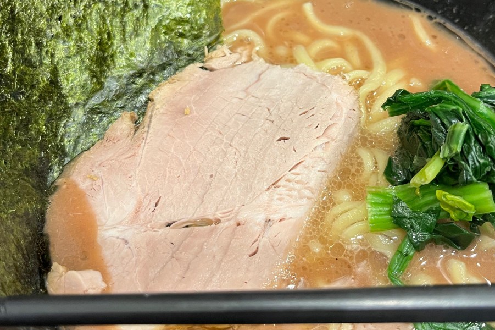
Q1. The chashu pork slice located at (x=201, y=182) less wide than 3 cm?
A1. No

